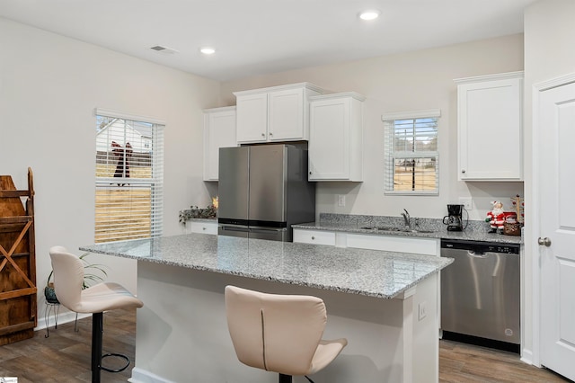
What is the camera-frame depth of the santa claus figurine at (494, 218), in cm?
382.0
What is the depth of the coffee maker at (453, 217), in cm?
407.8
